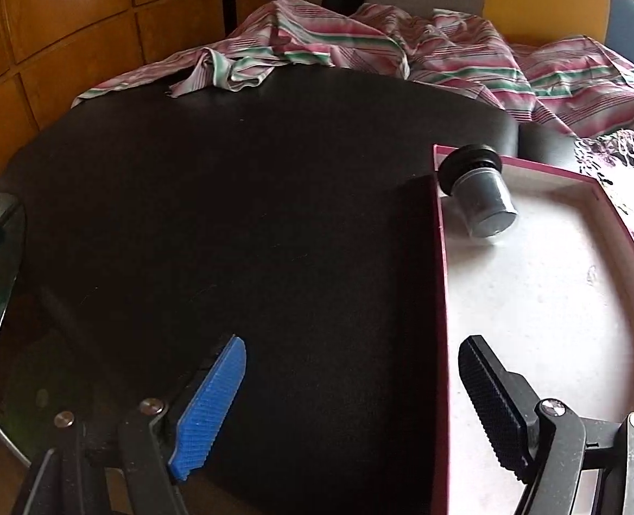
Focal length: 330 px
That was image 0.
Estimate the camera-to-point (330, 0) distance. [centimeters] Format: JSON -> {"value_cm": 90.0}
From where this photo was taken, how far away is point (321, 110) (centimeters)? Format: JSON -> {"value_cm": 40.0}
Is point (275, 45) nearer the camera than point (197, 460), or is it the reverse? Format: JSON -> {"value": "point (197, 460)"}
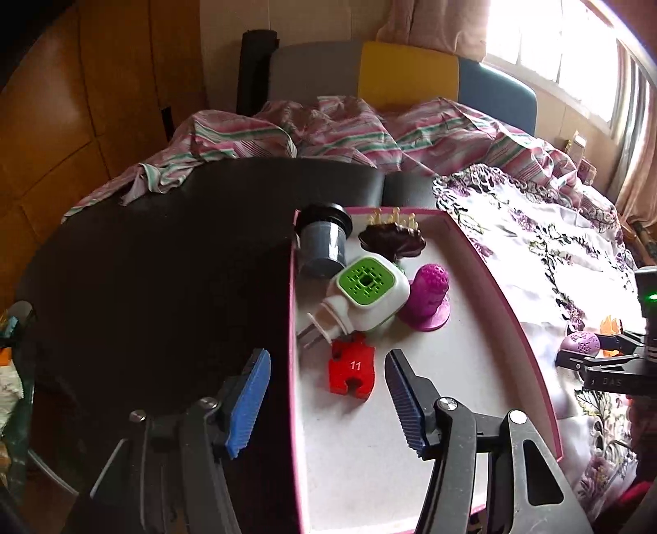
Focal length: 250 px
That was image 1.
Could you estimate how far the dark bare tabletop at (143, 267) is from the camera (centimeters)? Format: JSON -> {"value_cm": 26.6}
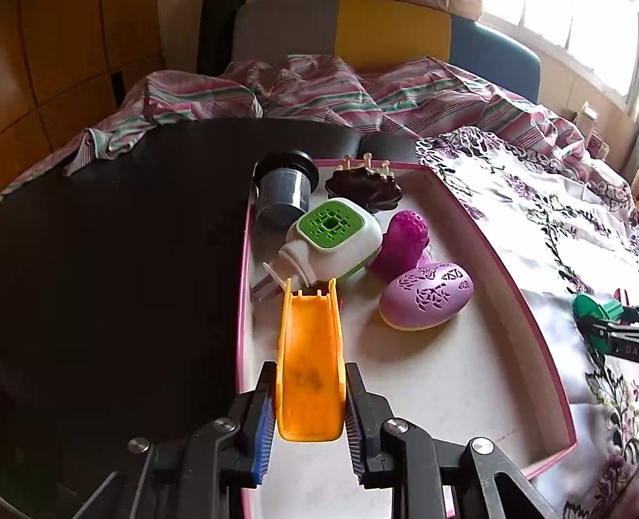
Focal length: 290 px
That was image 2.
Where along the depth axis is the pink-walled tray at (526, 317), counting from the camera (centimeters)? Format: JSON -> {"value_cm": 15.8}
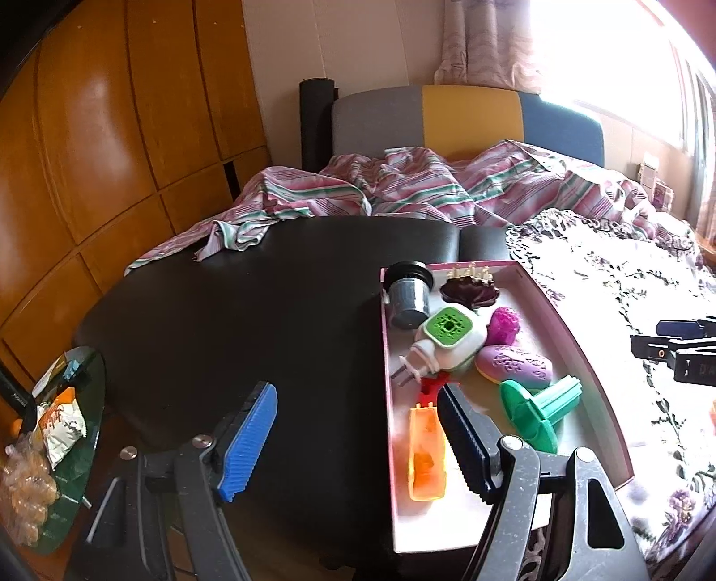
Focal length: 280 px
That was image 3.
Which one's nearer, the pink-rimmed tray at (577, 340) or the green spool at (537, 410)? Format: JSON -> {"value": "green spool"}
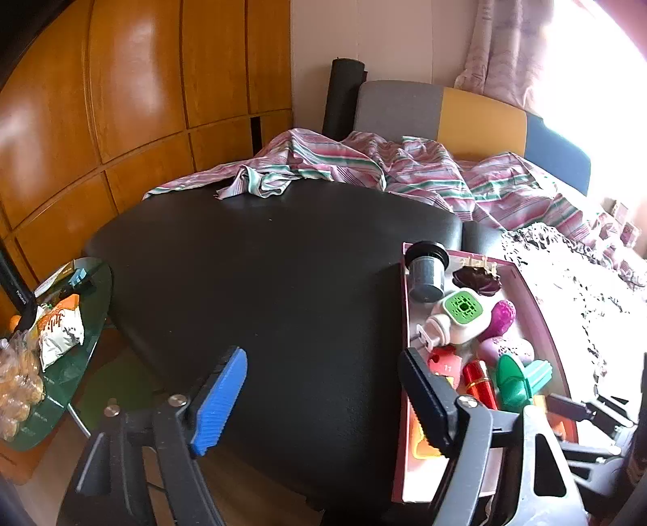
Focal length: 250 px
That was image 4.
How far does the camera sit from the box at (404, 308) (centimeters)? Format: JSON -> {"value_cm": 23.7}
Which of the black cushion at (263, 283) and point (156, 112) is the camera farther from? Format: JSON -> {"value": "point (156, 112)"}
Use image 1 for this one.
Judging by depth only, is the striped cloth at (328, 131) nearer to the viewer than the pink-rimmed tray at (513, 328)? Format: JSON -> {"value": false}
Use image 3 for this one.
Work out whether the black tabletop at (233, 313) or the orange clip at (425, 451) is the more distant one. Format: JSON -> {"value": "black tabletop"}
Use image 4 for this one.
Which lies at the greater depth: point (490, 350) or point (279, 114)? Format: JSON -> {"value": "point (279, 114)"}
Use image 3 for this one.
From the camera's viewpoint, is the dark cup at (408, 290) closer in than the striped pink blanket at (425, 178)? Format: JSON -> {"value": true}
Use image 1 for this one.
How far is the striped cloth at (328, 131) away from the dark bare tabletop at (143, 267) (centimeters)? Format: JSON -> {"value_cm": 54.9}
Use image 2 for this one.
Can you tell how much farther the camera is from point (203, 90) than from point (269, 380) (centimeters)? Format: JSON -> {"value_cm": 44.7}
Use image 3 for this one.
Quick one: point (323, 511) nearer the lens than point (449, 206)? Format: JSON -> {"value": true}
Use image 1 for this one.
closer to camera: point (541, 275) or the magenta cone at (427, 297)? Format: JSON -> {"value": "magenta cone at (427, 297)"}
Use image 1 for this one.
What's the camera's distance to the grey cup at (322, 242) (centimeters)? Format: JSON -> {"value_cm": 21.5}
